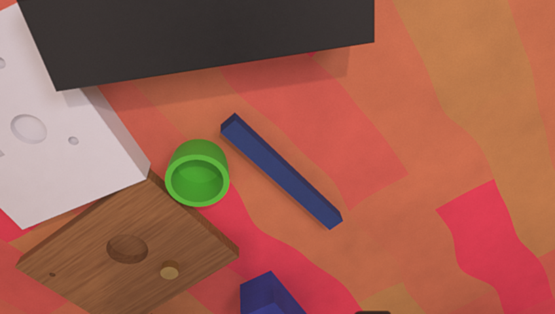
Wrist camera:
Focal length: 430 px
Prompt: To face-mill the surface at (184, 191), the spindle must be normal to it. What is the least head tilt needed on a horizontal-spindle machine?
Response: approx. 3°

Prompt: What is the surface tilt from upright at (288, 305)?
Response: approx. 0°

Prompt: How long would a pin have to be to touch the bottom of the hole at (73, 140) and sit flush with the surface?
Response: approx. 4 millimetres

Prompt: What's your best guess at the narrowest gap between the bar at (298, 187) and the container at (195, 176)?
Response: approx. 10 millimetres

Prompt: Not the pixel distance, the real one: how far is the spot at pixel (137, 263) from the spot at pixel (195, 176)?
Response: approx. 82 millimetres

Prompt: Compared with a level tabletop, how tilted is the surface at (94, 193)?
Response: approx. 0°

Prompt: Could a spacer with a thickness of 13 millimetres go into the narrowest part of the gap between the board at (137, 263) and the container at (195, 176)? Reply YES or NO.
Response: NO

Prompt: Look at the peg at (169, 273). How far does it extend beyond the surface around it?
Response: approx. 7 millimetres

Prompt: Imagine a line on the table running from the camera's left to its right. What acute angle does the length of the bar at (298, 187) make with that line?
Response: approx. 49°

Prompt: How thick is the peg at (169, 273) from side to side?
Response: approx. 13 millimetres

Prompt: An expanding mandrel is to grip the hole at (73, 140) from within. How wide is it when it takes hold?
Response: approx. 6 millimetres

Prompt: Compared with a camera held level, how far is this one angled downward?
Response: approx. 58°

